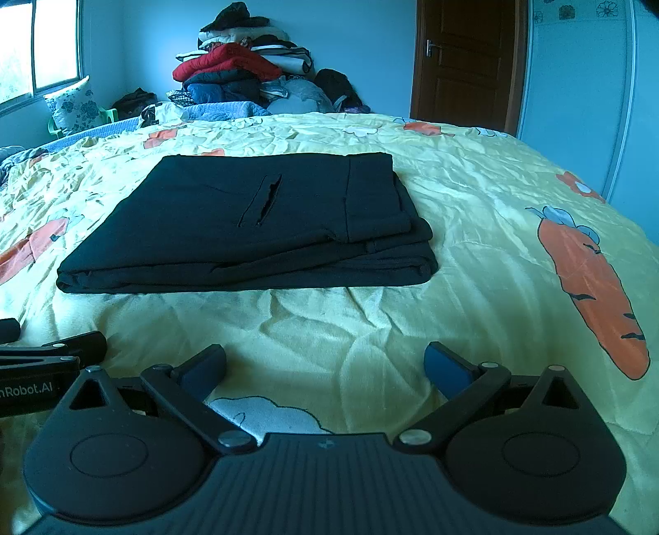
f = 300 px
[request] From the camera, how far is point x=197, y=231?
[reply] 19.7 cm
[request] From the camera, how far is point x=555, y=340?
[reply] 14.4 cm
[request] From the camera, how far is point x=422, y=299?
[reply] 17.7 cm
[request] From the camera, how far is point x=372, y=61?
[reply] 194.3 cm
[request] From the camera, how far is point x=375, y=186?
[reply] 24.8 cm
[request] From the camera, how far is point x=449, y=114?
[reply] 207.0 cm
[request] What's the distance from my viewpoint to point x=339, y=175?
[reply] 25.7 cm
